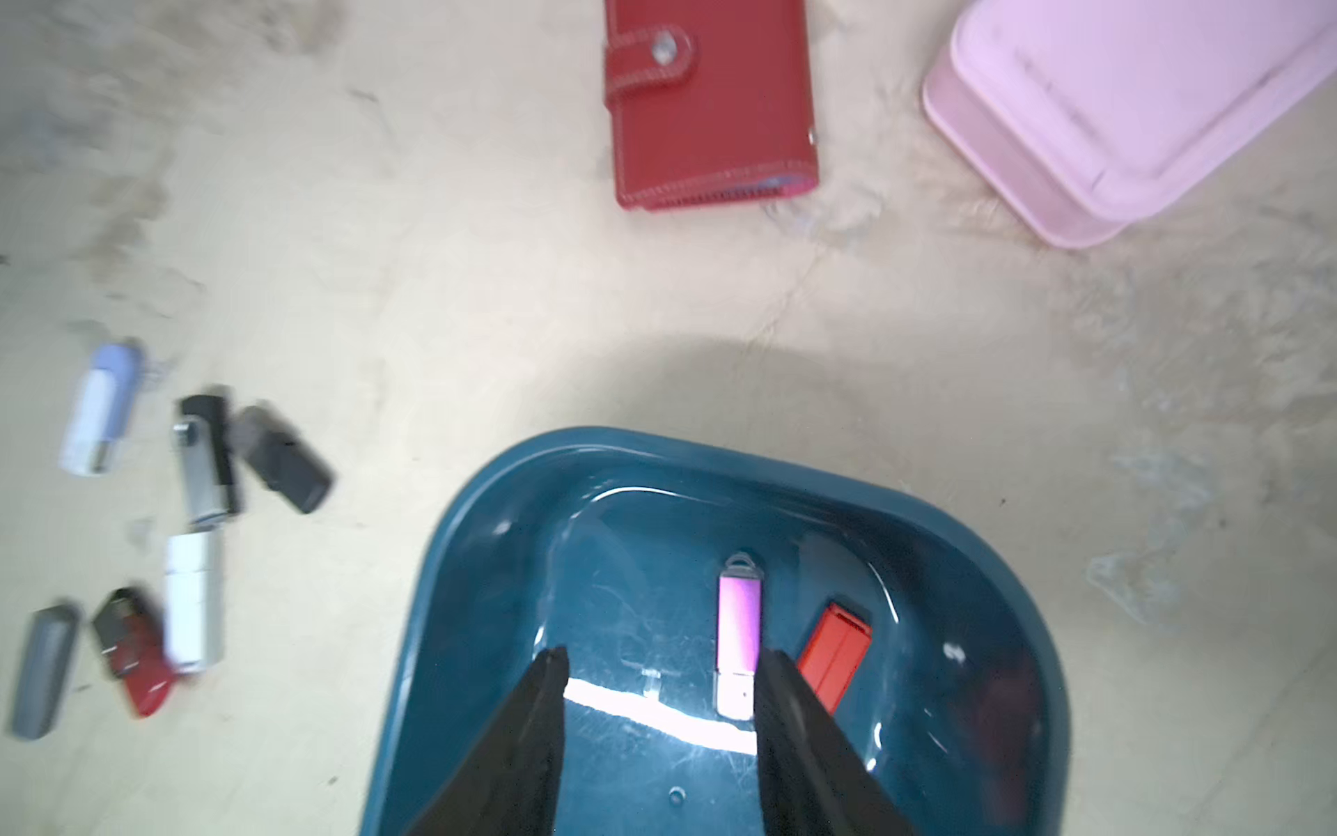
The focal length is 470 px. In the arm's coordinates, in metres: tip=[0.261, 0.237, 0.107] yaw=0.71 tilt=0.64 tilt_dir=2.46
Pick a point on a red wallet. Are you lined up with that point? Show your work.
Red wallet: pixel (707, 85)
Going straight down, the gripper lands at: (694, 592)
Error right in the picture ~ 0.008 m
Error up in the picture ~ 0.183 m
Picture right, in the arm's axes = (cos(yaw), sin(yaw)) = (cos(0.71), sin(0.71)) = (0.758, 0.652)
Picture up, in the arm's axes = (-sin(yaw), cos(yaw)) = (-0.652, 0.758)
Move = error right * picture right + error up * picture up = 0.008 * (0.758, 0.652) + 0.183 * (-0.652, 0.758) = (-0.113, 0.144) m
Goal = tip + move = (0.261, 0.237) + (-0.113, 0.144) = (0.148, 0.381) m
Length of the move = sqrt((-0.113)**2 + 0.144**2) = 0.183 m
Lined up (within 0.02 m)? 0.183 >= 0.02, so no
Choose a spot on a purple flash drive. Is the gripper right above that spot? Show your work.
Purple flash drive: pixel (740, 579)
Going straight down, the gripper lands at: (694, 592)
Error right in the picture ~ 0.018 m
Error up in the picture ~ 0.007 m
Picture right, in the arm's axes = (cos(yaw), sin(yaw)) = (cos(0.71), sin(0.71)) = (0.758, 0.652)
Picture up, in the arm's axes = (-sin(yaw), cos(yaw)) = (-0.652, 0.758)
Move = error right * picture right + error up * picture up = 0.018 * (0.758, 0.652) + 0.007 * (-0.652, 0.758) = (0.009, 0.017) m
Goal = tip + move = (0.261, 0.237) + (0.009, 0.017) = (0.270, 0.254) m
Length of the move = sqrt(0.009**2 + 0.017**2) = 0.019 m
Lined up (within 0.02 m)? 0.019 < 0.02, so yes
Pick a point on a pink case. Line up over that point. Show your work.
Pink case: pixel (1093, 99)
Going straight down, the gripper lands at: (694, 592)
Error right in the picture ~ 0.132 m
Error up in the picture ~ 0.153 m
Picture right, in the arm's axes = (cos(yaw), sin(yaw)) = (cos(0.71), sin(0.71)) = (0.758, 0.652)
Picture up, in the arm's axes = (-sin(yaw), cos(yaw)) = (-0.652, 0.758)
Move = error right * picture right + error up * picture up = 0.132 * (0.758, 0.652) + 0.153 * (-0.652, 0.758) = (0.000, 0.202) m
Goal = tip + move = (0.261, 0.237) + (0.000, 0.202) = (0.261, 0.439) m
Length of the move = sqrt(0.000**2 + 0.202**2) = 0.202 m
Already lined up (within 0.02 m)? 0.202 >= 0.02, so no
